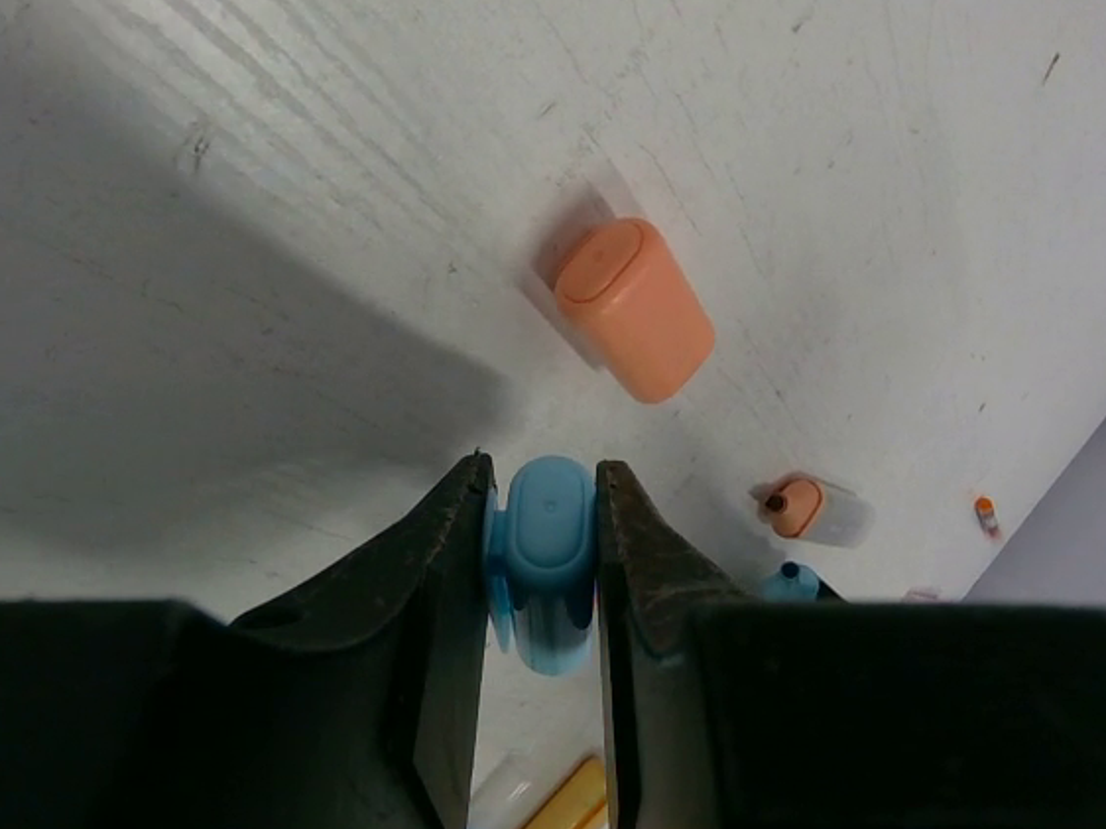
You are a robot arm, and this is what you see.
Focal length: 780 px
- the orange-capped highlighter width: 2.2 cm
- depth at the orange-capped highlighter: 13.7 cm
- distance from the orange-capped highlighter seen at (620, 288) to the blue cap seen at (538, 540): 4.8 cm
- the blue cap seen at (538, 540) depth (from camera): 11.6 cm
